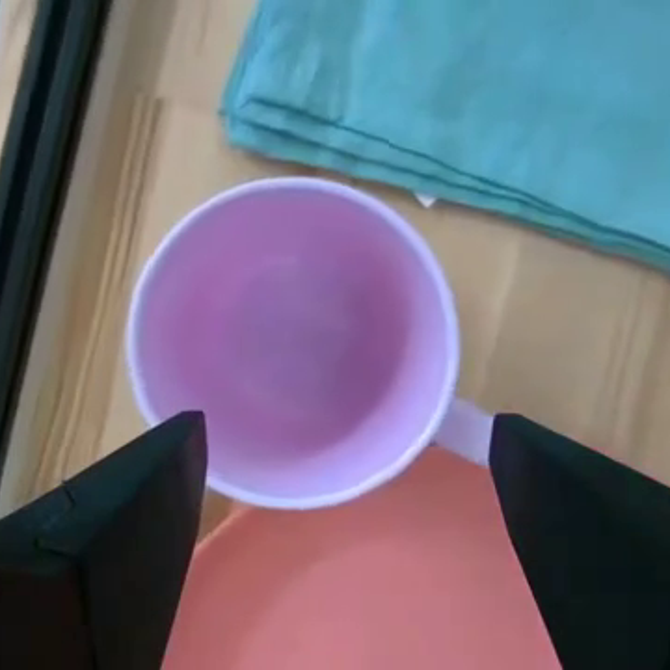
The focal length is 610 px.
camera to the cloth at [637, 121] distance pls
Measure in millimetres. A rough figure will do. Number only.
236

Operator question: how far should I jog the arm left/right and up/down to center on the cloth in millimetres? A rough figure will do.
right 121, then up 56

